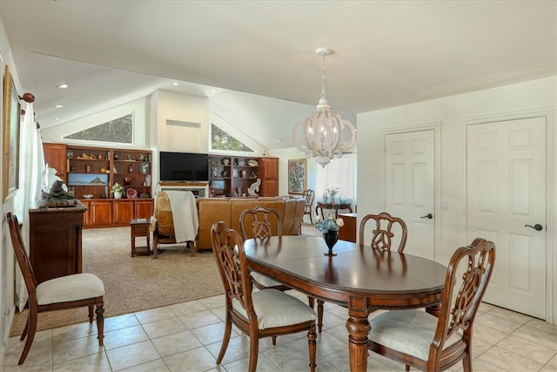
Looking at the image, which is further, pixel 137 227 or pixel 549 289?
pixel 137 227

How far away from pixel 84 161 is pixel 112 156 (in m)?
0.71

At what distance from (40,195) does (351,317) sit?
419 centimetres

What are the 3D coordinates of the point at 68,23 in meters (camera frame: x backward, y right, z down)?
(-2.17, -1.38, -1.06)

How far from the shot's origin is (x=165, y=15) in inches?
80.6

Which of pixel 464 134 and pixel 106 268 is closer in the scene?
pixel 464 134

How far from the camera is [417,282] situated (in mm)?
1884

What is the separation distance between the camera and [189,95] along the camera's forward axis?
952 cm

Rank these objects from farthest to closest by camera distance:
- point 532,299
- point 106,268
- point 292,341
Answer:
1. point 106,268
2. point 532,299
3. point 292,341

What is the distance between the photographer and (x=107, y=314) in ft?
10.4

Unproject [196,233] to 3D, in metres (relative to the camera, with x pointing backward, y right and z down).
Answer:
(-5.54, -1.38, 0.79)

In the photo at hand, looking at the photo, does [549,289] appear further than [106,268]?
No

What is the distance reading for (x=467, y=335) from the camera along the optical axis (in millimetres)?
1867

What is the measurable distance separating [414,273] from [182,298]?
100 inches

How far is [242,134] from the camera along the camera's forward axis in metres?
11.4

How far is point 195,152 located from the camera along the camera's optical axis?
959cm

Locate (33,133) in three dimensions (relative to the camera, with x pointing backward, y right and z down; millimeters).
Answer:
(-3607, -2671, -569)

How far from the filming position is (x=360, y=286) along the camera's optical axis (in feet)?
5.94

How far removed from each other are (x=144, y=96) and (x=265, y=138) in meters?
3.85

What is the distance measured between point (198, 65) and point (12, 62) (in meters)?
1.53

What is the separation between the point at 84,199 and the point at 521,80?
8.91 meters

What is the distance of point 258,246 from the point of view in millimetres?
2859

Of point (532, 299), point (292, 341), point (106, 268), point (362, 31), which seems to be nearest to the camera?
point (362, 31)
